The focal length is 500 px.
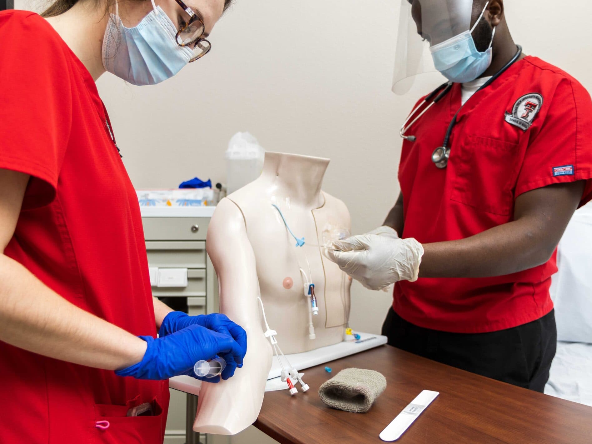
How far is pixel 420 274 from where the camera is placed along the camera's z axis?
1.27 meters

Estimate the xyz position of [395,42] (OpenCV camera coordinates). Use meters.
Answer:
(0.49, -0.88, 2.41)

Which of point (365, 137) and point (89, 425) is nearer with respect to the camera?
point (89, 425)

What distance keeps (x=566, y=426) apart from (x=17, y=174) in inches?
40.4

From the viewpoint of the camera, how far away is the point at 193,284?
2024mm

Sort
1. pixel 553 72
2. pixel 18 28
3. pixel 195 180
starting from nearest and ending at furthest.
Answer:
1. pixel 18 28
2. pixel 553 72
3. pixel 195 180

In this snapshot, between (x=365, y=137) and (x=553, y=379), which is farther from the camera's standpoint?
(x=365, y=137)

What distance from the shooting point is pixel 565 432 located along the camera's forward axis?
93 centimetres

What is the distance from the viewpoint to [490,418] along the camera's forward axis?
3.20 feet

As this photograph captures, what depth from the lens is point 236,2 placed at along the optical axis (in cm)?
238

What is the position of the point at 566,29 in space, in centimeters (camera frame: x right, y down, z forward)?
(128, -91, 230)

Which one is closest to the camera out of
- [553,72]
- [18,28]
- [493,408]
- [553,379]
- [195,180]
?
[18,28]

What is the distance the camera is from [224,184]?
2506mm

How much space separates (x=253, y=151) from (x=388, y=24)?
917 mm

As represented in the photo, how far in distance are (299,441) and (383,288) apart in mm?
493

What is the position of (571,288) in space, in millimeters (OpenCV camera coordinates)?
(1140, 275, 2042)

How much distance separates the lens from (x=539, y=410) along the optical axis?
102 cm

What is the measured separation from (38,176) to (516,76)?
130cm

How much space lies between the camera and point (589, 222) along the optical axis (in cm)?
210

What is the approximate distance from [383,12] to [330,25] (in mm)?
265

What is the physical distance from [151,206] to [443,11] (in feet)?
4.26

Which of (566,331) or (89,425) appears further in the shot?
(566,331)

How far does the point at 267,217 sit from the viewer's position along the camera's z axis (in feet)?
4.25
